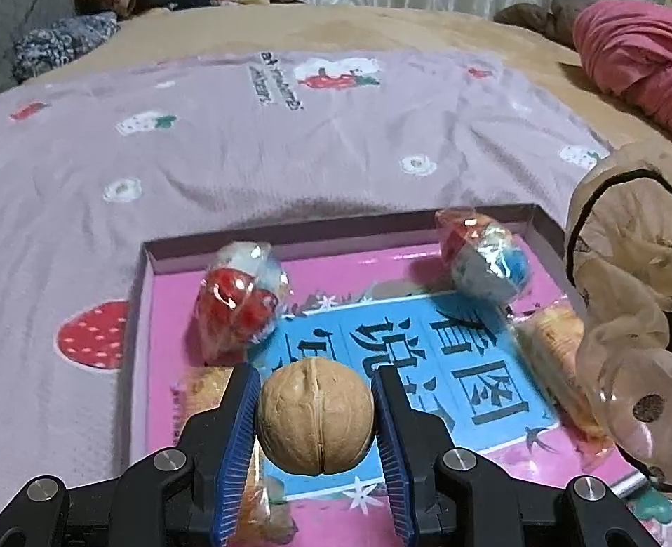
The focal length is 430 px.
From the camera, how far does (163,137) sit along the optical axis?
418mm

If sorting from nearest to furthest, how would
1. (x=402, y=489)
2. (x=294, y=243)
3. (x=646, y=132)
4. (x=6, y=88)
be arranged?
(x=402, y=489) < (x=294, y=243) < (x=646, y=132) < (x=6, y=88)

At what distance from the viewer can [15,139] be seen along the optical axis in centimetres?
41.7

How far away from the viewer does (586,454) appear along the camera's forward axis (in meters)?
0.20

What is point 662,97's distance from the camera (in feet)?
1.93

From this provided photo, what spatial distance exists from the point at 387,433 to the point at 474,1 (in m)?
2.91

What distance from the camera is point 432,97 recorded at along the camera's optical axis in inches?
21.16

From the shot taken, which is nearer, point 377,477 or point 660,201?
point 660,201

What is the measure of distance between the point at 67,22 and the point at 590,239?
4.301 ft

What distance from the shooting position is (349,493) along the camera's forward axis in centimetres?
18.9

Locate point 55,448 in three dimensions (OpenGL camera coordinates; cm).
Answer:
(-15.0, -9.5, -18.4)

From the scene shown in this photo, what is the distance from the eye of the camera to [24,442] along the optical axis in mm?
181

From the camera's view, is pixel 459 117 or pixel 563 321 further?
pixel 459 117

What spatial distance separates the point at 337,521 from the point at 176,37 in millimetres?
1029

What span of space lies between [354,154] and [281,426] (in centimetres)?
34.2

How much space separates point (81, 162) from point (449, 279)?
0.37 metres

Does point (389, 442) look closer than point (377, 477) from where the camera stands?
Yes

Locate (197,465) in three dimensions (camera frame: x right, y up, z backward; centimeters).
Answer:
(-2.7, -3.8, -7.7)

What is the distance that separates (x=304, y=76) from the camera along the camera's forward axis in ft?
1.91

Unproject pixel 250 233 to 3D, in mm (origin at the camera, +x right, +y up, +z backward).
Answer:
(-57, 27, -285)

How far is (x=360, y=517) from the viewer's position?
180 millimetres

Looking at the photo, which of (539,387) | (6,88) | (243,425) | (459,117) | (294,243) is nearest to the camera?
(243,425)

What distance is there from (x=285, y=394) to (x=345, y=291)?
18.3 cm
